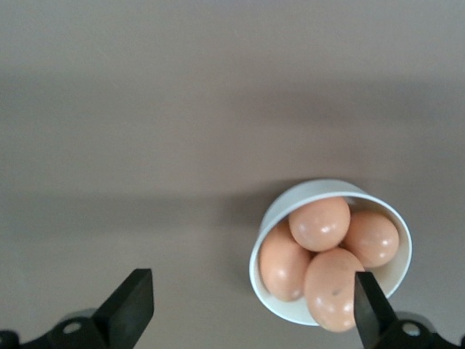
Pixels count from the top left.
Q1. To grab the egg at pixel <336, 287>, should the gripper move toward the left or right side of the image?
A1. right

Q2. To bring the egg at pixel <336, 287> and the gripper together by moving only the gripper, which way should it go in the camera view: right or left?
A2. right

